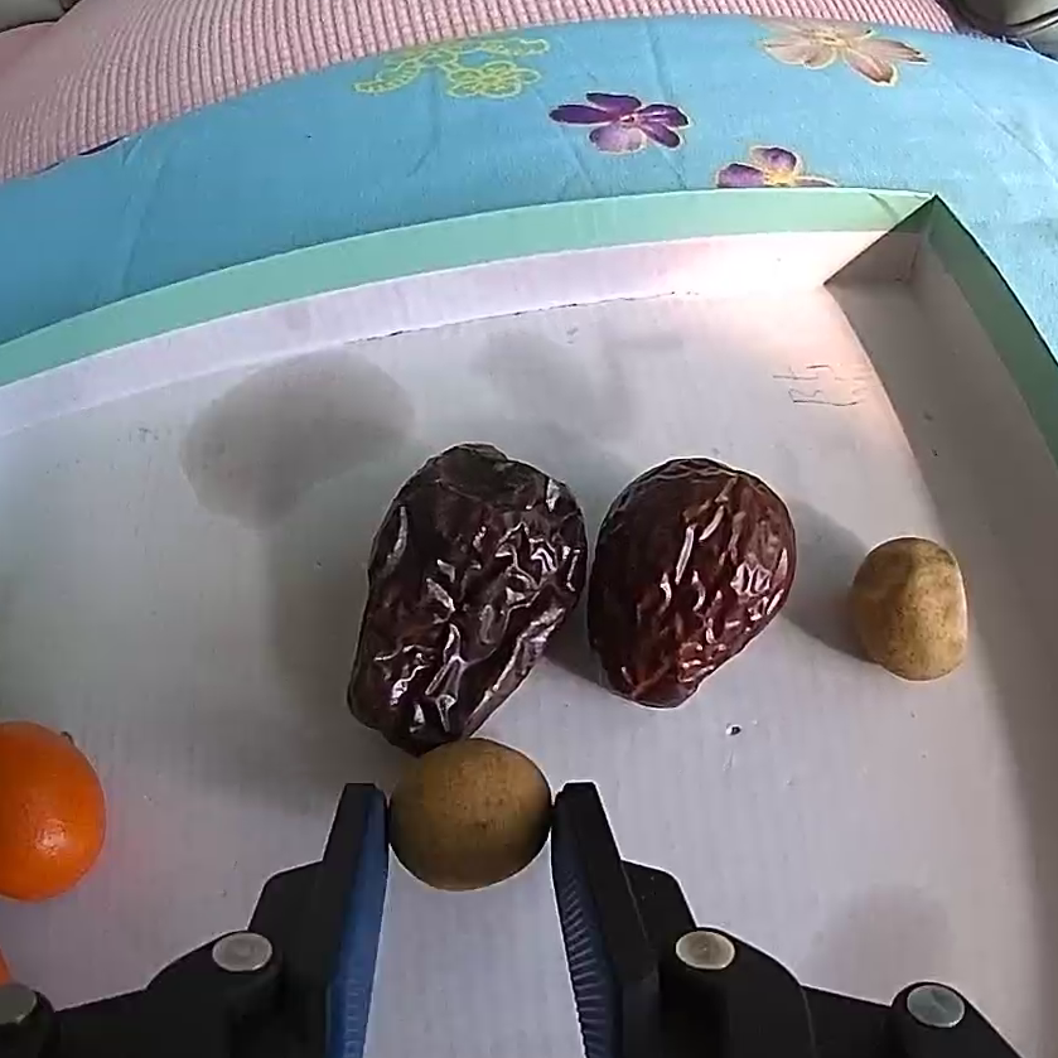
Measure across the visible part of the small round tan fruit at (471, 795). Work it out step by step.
Actual span: about 2.4 cm
Edge pixels: (471, 738), (471, 889)
Apparent span = 889 - 738 = 151 px
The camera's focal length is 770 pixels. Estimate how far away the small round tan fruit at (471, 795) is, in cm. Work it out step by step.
Depth = focal length * actual span / apparent span = 770 * 2.4 / 151 = 12.2 cm
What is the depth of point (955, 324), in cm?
15.8
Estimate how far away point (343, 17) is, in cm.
31.6
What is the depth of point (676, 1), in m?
0.294
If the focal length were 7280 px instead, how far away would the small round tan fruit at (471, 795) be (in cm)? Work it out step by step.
Depth = focal length * actual span / apparent span = 7280 * 2.4 / 151 = 115.7 cm
